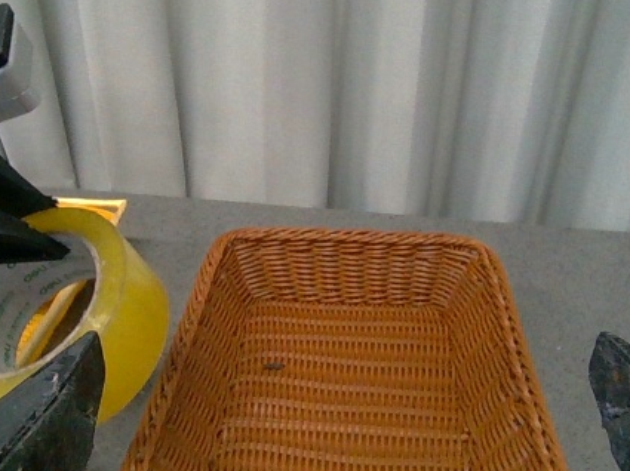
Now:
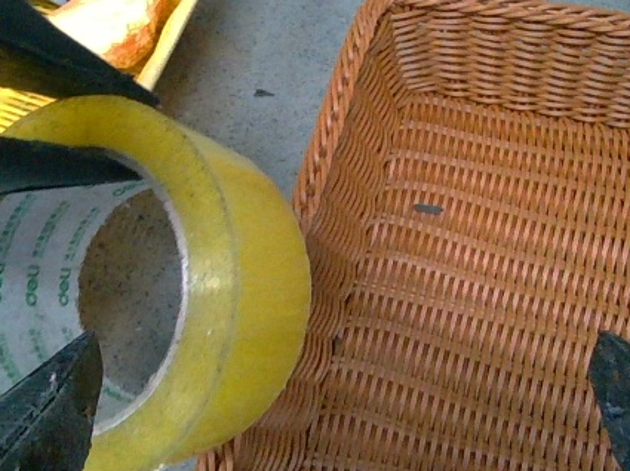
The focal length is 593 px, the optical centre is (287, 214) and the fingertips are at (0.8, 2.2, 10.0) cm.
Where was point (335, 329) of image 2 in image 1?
[210, 454]
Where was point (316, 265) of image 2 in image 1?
[190, 396]
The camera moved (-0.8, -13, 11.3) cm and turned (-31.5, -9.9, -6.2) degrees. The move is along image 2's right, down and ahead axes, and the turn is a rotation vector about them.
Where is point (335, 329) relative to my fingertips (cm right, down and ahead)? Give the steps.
Match in image 1: (210, 454)
Lens distortion: small
Without the rotation = (210, 454) rotated by (31.5, 9.9, 6.2) degrees = (310, 111)
Parallax in y = 111 − 329 = -218 px
Pixels from centre = 111 − 214 = -103 px
Depth = (focal length × move down − pixels from centre × move ahead) / parallax = (593 × (-13) − (-103) × 11.3) / (-218) = (-7709 − (-1163.9)) / (-218) = -6545.1 / (-218) = 30.0 cm
Right of the camera = (x − centre x) × depth / focal length = (335 − 287) × 30.0 / 593 = 2.4 cm
Down from the camera = (y − centre y) × depth / focal length = (329 − 214) × 30.0 / 593 = 5.8 cm
From the fingertips = (right, down, depth) − fingertips = (2.4, 5.8, 30.0) − (0.8, 2.2, 10.0) = (1.6, 3.6, 20.0) cm
Would the fingertips close on that exact spot? no
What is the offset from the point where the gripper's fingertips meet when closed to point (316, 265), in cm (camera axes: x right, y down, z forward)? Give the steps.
Match in image 1: (190, 396)
Lens distortion: small
Without the rotation = (190, 396) rotated by (31.5, 9.9, 6.2) degrees = (295, 55)
Parallax in y = 55 − 265 = -210 px
Pixels from centre = 55 − 214 = -159 px
Depth = (focal length × move down − pixels from centre × move ahead) / parallax = (593 × (-13) − (-159) × 11.3) / (-210) = (-7709 − (-1796.7)) / (-210) = -5912.3 / (-210) = 28.2 cm
Right of the camera = (x − centre x) × depth / focal length = (316 − 287) × 28.2 / 593 = 1.4 cm
Down from the camera = (y − centre y) × depth / focal length = (265 − 214) × 28.2 / 593 = 2.4 cm
From the fingertips = (right, down, depth) − fingertips = (1.4, 2.4, 28.2) − (0.8, 2.2, 10.0) = (0.6, 0.2, 18.2) cm
Would the fingertips close on that exact spot? no
